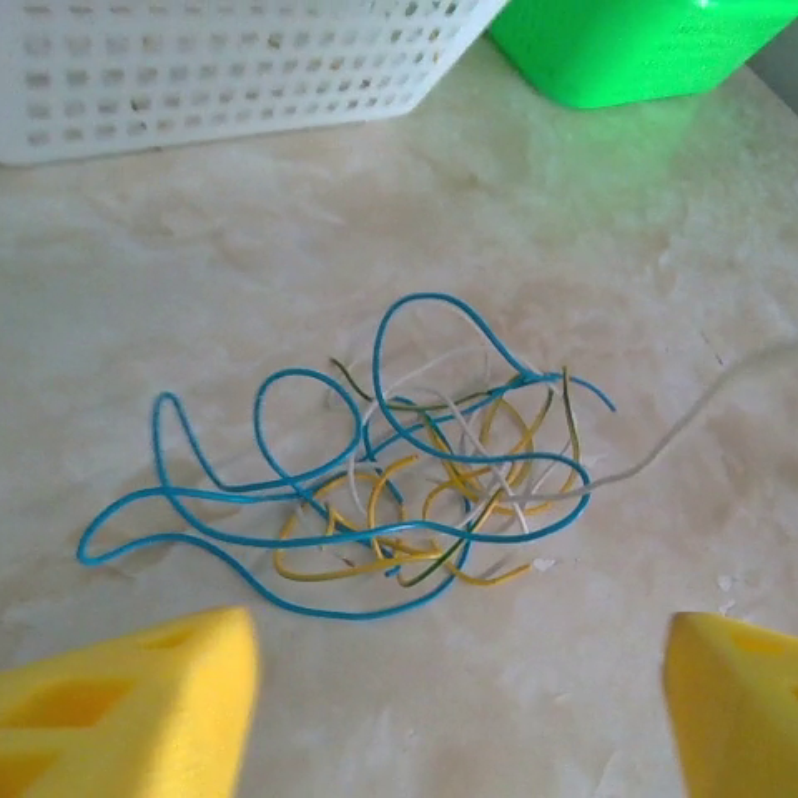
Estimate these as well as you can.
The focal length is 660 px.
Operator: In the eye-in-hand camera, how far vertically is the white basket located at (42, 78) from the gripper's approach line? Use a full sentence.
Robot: Looking through the wrist camera, the vertical separation between the gripper's forward line and the white basket located at (42, 78) is 74 mm up.
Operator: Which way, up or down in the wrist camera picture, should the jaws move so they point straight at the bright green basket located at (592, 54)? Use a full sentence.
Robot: In the camera picture, the jaws need to travel toward the bright green basket located at (592, 54) by going up.
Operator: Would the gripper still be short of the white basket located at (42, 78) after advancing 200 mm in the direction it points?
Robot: Nope
